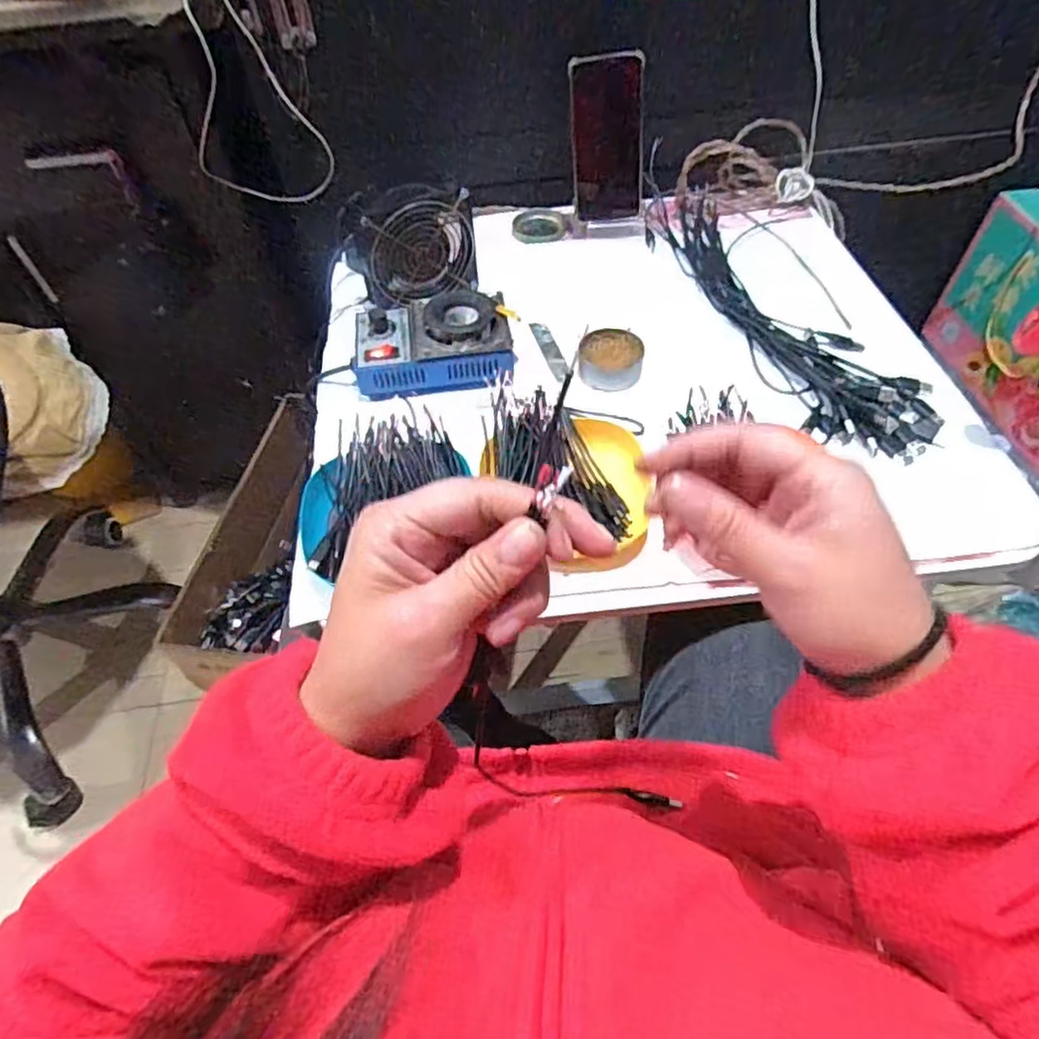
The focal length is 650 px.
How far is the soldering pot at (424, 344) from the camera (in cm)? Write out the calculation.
Edge pixels: (352, 361), (512, 339)
Physical size ≈ 15.8 cm
Size in the image = √((512 - 352)² + (361 - 339)²) = 162 px
Distance from the camera = focal length · physical size / size in the image = 650 · 15.8 / 162 = 63.4 cm
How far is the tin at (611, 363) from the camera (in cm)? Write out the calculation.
Edge pixels: (577, 358), (643, 358)
Physical size ≈ 6.6 cm
Size in the image = 643 - 577 = 66 px
Distance from the camera = focal length · physical size / size in the image = 650 · 6.6 / 66 = 65.0 cm
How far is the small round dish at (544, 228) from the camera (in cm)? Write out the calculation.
Edge pixels: (512, 226), (569, 226)
Physical size ≈ 7.2 cm
Size in the image = 569 - 512 = 57 px
Distance from the camera = focal length · physical size / size in the image = 650 · 7.2 / 57 = 82.1 cm
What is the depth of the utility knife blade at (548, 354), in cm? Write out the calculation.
Edge pixels: (531, 322), (562, 380)
Physical size ≈ 6.8 cm
Size in the image = √((562 - 531)² + (380 - 322)²) = 66 px
Distance from the camera = focal length · physical size / size in the image = 650 · 6.8 / 66 = 67.0 cm
